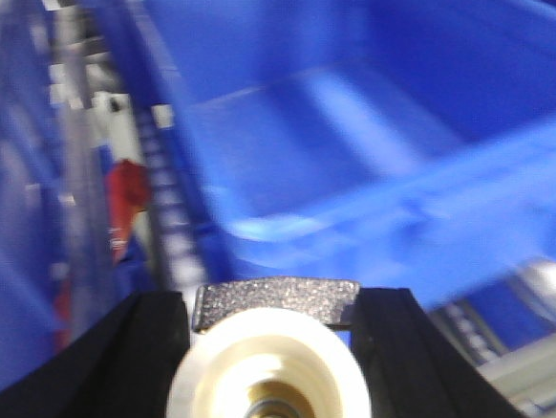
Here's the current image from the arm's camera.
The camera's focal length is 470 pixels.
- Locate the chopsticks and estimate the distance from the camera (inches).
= No chopsticks visible
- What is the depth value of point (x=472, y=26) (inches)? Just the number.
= 17.8
